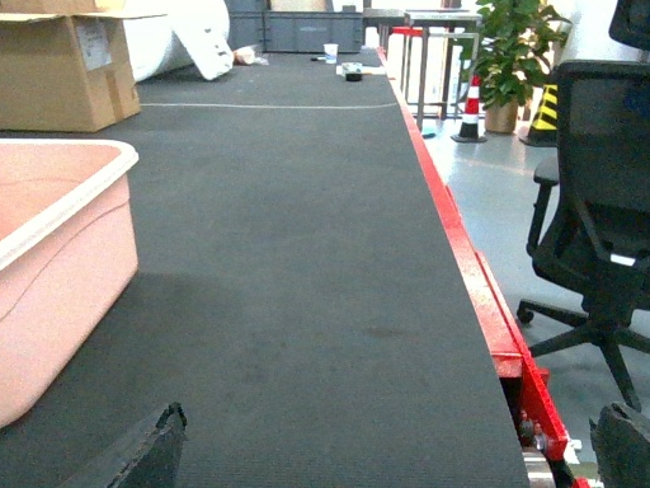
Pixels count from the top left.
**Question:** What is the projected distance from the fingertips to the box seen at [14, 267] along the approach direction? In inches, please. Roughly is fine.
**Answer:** That'd be 9 in.

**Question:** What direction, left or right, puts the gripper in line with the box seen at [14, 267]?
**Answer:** Left, judging by the image.

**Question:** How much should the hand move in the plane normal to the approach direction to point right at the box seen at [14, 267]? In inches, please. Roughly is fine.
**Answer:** Shift 9 in left and 3 in down.

